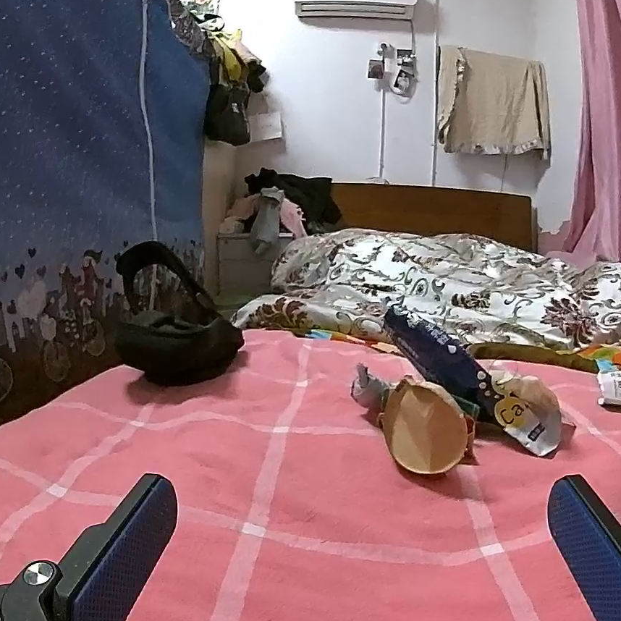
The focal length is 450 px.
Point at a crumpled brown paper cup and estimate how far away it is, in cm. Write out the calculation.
Pixel: (424, 435)
Edges: (411, 473), (438, 386)
Span in pixels = √((438 − 411)² + (473 − 386)²) = 91 px
Physical span ≈ 4.8 cm
Distance = focal length × physical span / span in pixels = 450 × 4.8 / 91 = 23.7 cm
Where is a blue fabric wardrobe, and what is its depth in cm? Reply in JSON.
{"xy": [15, 189], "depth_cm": 64.9}
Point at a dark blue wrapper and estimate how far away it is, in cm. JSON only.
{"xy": [431, 352], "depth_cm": 30.4}
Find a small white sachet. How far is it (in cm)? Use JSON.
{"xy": [619, 389], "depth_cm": 32.6}
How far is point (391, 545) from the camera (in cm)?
18.5
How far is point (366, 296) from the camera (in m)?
1.338
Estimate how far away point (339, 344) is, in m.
0.505
